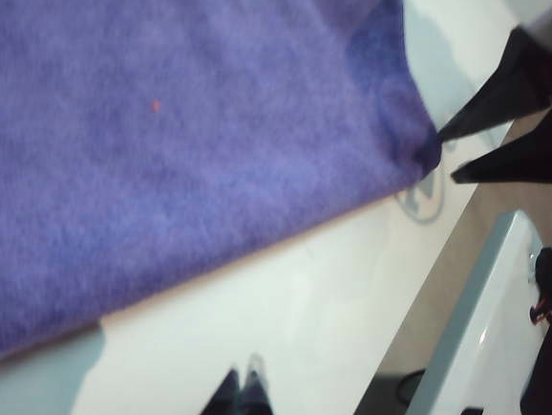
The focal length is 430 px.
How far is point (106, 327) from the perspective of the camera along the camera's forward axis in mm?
167

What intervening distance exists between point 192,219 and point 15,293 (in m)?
0.072

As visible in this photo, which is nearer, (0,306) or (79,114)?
(0,306)

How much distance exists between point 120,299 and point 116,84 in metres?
0.084

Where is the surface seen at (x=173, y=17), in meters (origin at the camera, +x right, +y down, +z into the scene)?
(-0.047, -0.088, 0.204)

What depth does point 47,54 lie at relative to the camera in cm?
15.6

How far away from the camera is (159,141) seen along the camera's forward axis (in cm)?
18.3

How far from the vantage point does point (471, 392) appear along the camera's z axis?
349 millimetres

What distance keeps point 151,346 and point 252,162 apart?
10.0 cm

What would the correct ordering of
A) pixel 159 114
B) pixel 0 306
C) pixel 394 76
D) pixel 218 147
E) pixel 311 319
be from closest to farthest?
pixel 0 306 < pixel 159 114 < pixel 218 147 < pixel 311 319 < pixel 394 76

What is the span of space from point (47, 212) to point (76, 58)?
0.059 meters

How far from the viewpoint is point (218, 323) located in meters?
0.200

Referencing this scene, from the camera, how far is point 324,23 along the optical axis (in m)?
0.286

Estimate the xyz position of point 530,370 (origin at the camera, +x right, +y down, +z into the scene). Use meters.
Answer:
(0.256, 0.164, 0.431)

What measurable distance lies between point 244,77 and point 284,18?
5.6 centimetres

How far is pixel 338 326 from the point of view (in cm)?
25.4

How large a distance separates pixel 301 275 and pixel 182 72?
12.2 cm

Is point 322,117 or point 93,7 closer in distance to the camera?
point 93,7

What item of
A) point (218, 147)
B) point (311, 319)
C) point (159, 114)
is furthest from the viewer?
point (311, 319)

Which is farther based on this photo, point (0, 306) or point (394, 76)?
point (394, 76)

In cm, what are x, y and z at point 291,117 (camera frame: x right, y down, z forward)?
(0.9, -5.2, 25.2)

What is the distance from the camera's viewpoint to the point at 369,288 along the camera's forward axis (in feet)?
0.917

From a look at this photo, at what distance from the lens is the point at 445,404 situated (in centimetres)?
32.9
